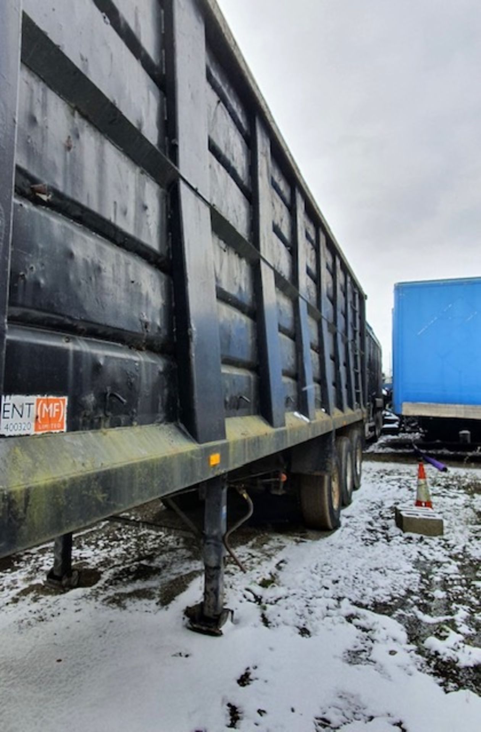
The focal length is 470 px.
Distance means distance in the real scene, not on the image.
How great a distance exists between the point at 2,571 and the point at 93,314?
3275 mm

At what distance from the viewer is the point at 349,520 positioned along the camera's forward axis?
18.5 feet

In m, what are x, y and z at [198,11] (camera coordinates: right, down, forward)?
(-0.19, -1.58, 2.07)

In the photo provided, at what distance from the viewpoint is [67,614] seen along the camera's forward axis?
3.05 metres

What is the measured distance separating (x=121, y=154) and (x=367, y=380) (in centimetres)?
971

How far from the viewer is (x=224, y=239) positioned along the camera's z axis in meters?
2.44

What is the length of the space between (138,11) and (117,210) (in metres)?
0.77

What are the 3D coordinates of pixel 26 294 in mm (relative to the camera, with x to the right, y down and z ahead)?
(-532, -179, 1160)

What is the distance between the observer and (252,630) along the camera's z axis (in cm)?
287

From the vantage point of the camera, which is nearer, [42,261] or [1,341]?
[1,341]

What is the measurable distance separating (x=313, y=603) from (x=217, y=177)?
2887 mm

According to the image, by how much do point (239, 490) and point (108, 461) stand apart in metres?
2.18

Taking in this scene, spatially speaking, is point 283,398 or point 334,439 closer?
point 283,398

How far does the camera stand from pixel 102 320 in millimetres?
1442

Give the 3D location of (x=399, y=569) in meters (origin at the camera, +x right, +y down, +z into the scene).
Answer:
(1.37, 1.75, 4.02)

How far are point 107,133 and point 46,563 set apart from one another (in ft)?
11.8

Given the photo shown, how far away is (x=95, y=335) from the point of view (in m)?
1.43

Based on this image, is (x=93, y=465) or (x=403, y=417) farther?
(x=403, y=417)

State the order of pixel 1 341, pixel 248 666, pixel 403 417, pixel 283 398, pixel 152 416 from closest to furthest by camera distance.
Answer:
pixel 1 341 < pixel 152 416 < pixel 248 666 < pixel 283 398 < pixel 403 417

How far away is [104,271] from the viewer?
145cm

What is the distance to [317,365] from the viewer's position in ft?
15.6

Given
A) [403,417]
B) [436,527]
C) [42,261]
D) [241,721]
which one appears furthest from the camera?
[403,417]

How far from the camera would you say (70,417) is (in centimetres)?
128
